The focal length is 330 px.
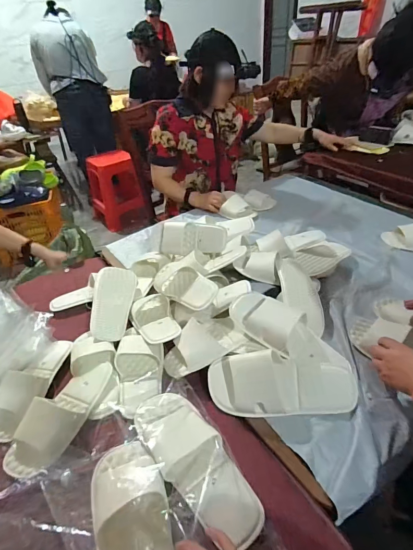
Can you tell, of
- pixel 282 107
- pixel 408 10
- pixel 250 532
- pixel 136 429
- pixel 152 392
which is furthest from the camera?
pixel 282 107

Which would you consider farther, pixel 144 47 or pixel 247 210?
pixel 144 47

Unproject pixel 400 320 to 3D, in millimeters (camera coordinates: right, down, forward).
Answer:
(417, 98, 703)

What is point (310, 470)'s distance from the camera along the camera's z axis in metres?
0.54

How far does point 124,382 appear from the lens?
2.196 feet

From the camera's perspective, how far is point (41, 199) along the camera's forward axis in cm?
192.6

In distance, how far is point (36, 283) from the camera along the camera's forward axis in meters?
0.96

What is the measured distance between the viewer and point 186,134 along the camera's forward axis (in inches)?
46.66

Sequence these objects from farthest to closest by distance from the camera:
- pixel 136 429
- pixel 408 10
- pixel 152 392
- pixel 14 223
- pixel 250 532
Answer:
pixel 14 223, pixel 408 10, pixel 152 392, pixel 136 429, pixel 250 532

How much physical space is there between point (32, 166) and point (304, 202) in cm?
169.5

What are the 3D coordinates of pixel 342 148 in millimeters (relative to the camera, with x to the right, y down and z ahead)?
(529, -492, 1272)

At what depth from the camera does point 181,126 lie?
1161 mm

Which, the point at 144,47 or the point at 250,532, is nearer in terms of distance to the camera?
the point at 250,532

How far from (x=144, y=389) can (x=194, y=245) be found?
0.43 m

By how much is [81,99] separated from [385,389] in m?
2.23

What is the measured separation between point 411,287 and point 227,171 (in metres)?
0.83

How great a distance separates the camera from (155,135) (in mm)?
1183

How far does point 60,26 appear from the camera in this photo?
1.88m

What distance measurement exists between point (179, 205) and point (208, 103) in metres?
0.38

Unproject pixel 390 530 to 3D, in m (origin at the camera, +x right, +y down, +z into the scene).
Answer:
(0.327, 0.454, 0.582)

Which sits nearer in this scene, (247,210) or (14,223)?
(247,210)

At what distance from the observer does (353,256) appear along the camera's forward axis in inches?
36.25

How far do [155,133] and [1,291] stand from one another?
730 millimetres
